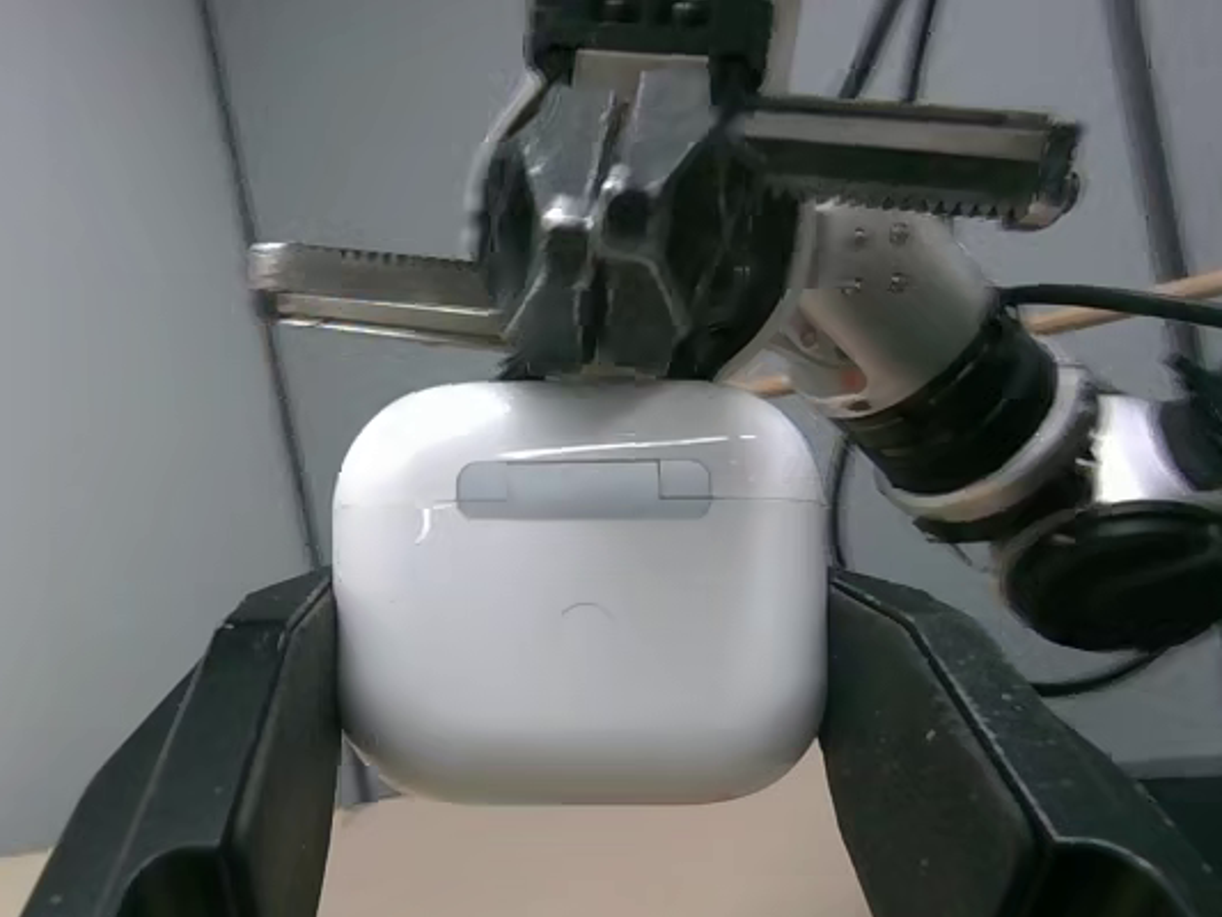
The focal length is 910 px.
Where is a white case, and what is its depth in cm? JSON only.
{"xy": [581, 597], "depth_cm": 9.2}
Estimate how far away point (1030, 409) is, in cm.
25.8
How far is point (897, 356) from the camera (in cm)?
24.5
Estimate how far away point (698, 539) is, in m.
0.092
